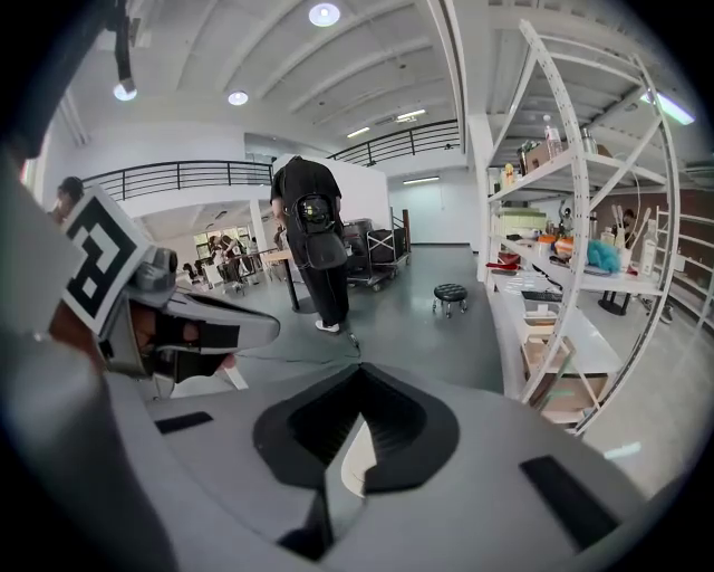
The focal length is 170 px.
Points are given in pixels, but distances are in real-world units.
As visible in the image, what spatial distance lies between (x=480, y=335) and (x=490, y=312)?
17.26 inches

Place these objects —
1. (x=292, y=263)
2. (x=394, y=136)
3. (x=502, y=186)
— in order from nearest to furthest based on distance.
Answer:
1. (x=502, y=186)
2. (x=292, y=263)
3. (x=394, y=136)

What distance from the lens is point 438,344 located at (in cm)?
117.2

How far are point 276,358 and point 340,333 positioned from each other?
59.6 cm

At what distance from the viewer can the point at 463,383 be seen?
0.808 metres

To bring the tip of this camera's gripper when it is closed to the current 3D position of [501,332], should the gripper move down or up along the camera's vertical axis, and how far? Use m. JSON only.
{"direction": "down", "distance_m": 0.394}

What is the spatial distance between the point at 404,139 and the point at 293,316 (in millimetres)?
5343

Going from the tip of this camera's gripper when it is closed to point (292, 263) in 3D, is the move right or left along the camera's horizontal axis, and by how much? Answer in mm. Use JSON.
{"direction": "left", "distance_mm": 1223}

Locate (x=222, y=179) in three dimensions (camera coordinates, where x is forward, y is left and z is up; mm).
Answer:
(3789, 4063, 3054)

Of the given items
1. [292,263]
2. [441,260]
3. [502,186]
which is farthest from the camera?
[441,260]

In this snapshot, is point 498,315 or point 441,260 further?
point 441,260

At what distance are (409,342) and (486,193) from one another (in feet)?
6.484

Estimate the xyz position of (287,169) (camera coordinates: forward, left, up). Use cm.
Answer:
(108.8, 53.8, 84.8)

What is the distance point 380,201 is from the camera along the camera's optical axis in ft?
10.833

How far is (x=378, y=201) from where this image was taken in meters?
3.307

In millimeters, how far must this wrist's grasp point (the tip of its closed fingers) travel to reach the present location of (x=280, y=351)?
1482

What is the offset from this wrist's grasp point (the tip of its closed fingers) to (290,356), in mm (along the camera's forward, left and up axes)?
(1135, 538, -555)

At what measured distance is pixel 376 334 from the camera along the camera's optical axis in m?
1.415

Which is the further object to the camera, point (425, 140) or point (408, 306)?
point (425, 140)

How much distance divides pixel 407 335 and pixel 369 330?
1.126ft

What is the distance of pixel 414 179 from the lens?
4815mm

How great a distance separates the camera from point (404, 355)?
3.714ft

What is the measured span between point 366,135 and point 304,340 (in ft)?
26.913

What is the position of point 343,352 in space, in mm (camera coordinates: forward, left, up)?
(1251, 119, -552)

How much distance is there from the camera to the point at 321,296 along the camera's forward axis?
1336mm

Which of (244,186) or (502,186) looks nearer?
(502,186)

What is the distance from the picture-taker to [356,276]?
242.8cm
